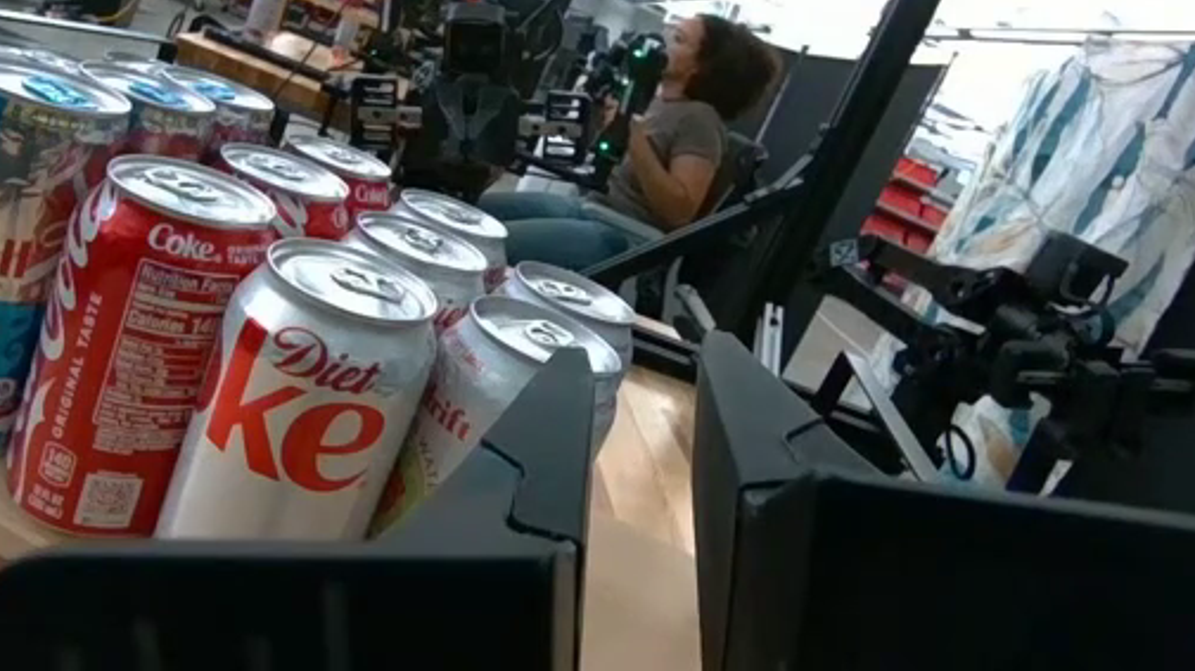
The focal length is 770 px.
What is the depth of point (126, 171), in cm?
24.4
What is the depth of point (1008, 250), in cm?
237.3
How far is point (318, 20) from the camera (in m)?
2.243
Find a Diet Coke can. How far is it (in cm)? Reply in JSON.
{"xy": [420, 247], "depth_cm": 30.4}
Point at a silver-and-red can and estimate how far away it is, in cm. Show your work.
Location: (169, 233)
Edges: (50, 525), (199, 166)
Apparent size = sqrt((199 - 50)^2 + (525 - 166)^2) = 389 px
Actual size: about 12.8 cm
Depth = focal length * actual size / apparent size = 770 * 12.8 / 389 = 25.3 cm
